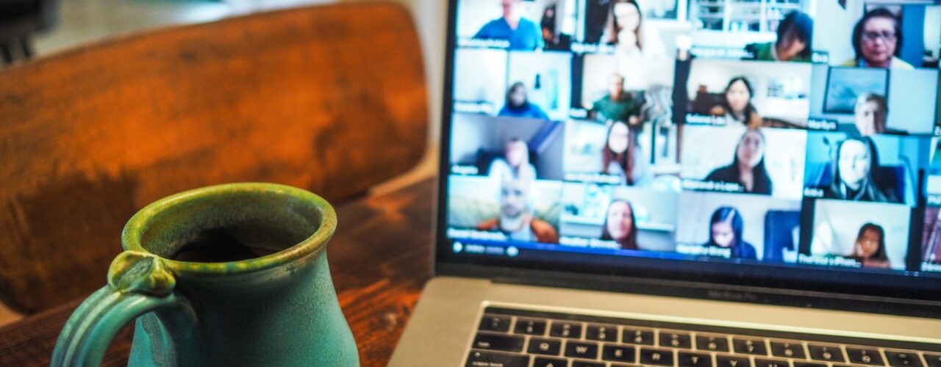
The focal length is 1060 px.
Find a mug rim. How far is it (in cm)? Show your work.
Location: (242, 265)
Endpoints: (121, 233), (336, 225)
Span in the image = sqrt((336 - 121)^2 + (233 - 225)^2) = 215 px
Actual span ≈ 9.0 cm
Distance = focal length * actual span / span in the image = 1060 * 9.0 / 215 = 44.4 cm
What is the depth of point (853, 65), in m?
0.586
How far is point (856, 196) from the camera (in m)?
0.593
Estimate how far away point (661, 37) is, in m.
0.601
